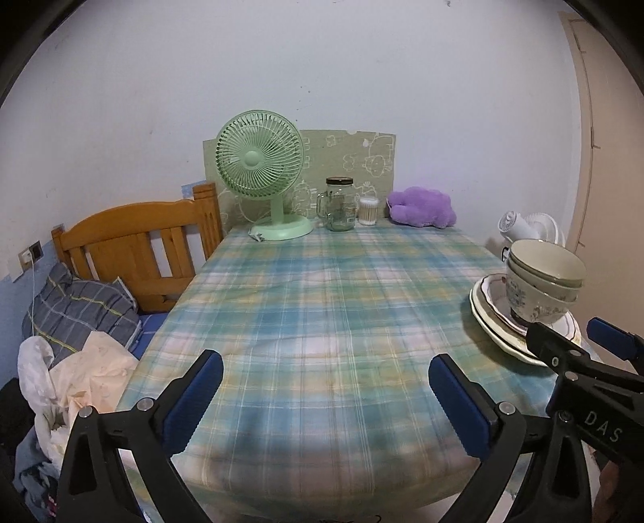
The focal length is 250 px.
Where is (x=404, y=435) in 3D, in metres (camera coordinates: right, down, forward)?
(0.072, 0.141, 0.184)

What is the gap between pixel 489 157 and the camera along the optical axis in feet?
2.191

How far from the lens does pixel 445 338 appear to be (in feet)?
0.961

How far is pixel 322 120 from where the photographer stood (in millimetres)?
611

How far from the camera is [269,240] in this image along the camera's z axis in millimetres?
595

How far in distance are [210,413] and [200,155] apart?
2.357 ft

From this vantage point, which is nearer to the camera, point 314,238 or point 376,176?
point 314,238

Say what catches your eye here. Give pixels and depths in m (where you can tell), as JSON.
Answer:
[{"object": "plaid tablecloth", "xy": [322, 305], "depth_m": 0.364}, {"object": "plates", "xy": [488, 317], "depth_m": 0.258}, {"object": "stacked bowls", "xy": [543, 281]}]

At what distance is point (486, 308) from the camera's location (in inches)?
10.54

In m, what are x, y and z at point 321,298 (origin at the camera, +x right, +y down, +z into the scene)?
(-0.005, 0.027, 0.381)

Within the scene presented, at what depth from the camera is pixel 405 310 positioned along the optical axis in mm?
350

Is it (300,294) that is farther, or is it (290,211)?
(290,211)

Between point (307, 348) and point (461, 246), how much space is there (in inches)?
19.82

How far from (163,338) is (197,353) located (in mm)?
69

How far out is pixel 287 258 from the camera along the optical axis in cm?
50.7

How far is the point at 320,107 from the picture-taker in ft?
1.933

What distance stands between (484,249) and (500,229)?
0.223 meters
